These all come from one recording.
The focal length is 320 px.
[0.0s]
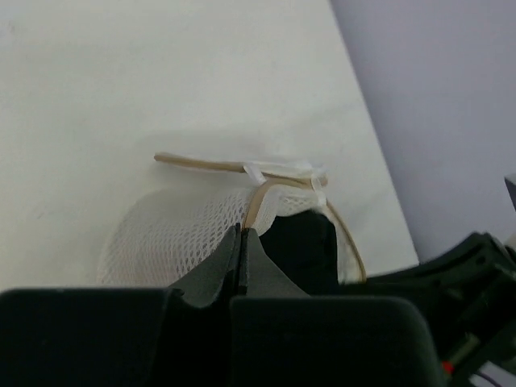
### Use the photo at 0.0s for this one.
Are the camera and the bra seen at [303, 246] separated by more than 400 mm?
no

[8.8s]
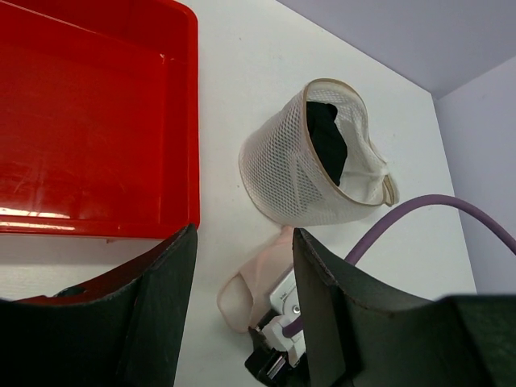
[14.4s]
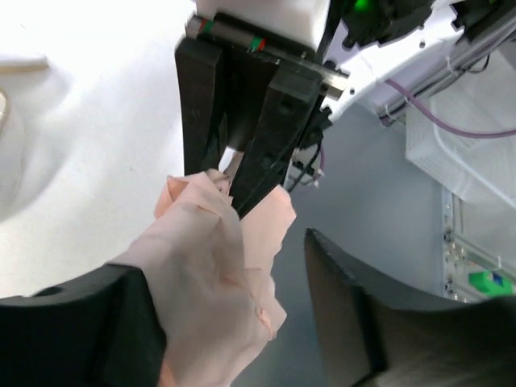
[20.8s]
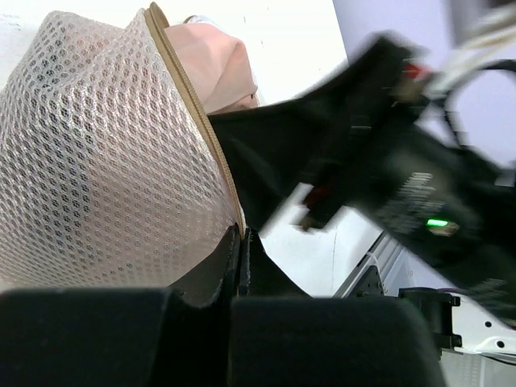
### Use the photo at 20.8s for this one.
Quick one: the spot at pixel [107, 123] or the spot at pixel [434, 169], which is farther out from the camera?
the spot at pixel [434, 169]

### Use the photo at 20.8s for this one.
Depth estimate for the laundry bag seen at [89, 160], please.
127 mm

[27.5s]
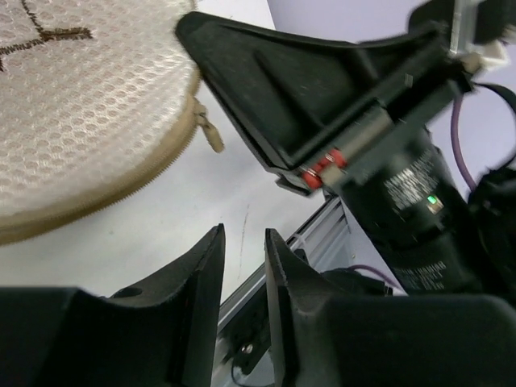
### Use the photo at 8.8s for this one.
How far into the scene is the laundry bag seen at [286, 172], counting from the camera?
381 mm

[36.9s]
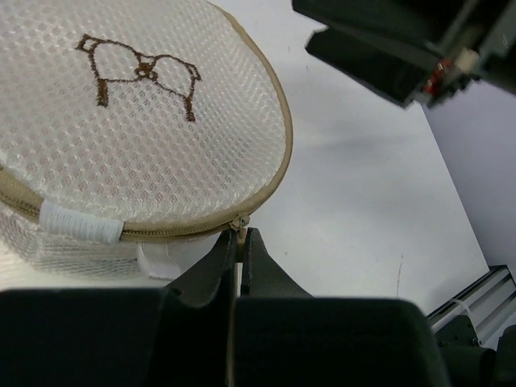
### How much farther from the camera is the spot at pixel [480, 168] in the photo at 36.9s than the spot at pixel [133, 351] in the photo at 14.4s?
474 mm

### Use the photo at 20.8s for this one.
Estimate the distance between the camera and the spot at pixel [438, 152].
146 mm

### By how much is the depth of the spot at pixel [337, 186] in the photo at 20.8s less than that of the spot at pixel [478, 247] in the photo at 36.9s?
396 mm

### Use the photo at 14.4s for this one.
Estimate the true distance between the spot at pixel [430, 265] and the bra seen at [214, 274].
672 mm

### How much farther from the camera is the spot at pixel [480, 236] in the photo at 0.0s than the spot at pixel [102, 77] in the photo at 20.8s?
120 mm

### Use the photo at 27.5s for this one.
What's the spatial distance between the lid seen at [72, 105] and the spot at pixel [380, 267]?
671 mm

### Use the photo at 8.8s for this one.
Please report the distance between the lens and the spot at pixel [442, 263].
651 mm

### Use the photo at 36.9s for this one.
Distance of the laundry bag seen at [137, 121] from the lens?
126 mm

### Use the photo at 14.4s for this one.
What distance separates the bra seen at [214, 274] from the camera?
149 mm

